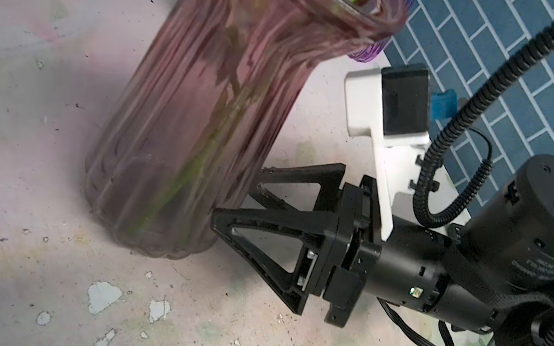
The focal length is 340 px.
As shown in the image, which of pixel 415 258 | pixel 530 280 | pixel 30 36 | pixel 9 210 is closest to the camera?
pixel 530 280

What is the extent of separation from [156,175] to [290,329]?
0.172 meters

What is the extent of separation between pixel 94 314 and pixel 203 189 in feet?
0.353

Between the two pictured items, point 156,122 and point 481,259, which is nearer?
point 481,259

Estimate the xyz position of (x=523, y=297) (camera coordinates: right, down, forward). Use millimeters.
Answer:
(134, 62, 157)

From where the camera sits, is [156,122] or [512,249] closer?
[512,249]

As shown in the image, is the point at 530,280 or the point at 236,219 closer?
the point at 530,280

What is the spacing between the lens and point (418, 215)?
0.215 meters

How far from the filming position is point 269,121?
20.3 cm

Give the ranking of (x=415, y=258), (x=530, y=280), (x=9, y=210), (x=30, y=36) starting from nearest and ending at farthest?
(x=530, y=280) < (x=415, y=258) < (x=9, y=210) < (x=30, y=36)

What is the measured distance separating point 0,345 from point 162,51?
0.576 feet

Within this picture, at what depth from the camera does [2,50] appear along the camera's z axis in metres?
0.297

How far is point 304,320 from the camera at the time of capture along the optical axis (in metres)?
0.302

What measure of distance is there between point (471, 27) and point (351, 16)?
0.663m

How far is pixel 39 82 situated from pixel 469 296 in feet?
1.122

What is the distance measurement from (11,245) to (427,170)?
257 mm

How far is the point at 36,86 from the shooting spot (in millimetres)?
295

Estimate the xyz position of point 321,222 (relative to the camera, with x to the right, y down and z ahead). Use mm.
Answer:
(26, 28, 191)

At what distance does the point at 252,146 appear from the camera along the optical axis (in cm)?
21.0

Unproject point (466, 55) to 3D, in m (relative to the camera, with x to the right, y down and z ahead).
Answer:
(0.387, -0.220, 0.681)

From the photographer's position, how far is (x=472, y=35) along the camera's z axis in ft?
2.204

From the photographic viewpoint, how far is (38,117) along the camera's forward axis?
0.927ft

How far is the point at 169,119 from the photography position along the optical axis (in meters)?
0.201
